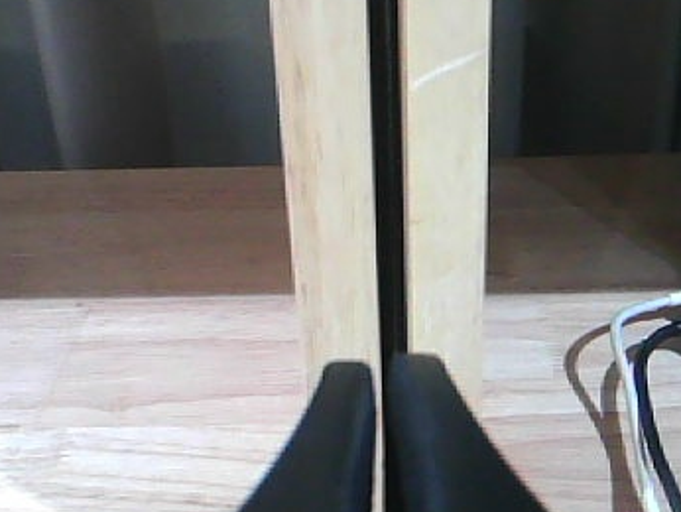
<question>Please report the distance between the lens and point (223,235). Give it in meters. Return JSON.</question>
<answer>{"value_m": 0.477}</answer>
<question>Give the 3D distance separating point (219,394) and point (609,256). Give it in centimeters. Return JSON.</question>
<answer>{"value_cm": 18.6}</answer>
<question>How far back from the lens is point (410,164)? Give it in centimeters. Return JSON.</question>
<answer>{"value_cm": 19.2}</answer>
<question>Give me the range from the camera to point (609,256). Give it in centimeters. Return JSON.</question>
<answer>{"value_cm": 44.0}</answer>
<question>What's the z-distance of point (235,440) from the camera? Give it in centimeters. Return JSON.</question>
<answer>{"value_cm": 35.3}</answer>
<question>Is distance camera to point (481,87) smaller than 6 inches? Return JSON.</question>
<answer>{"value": false}</answer>
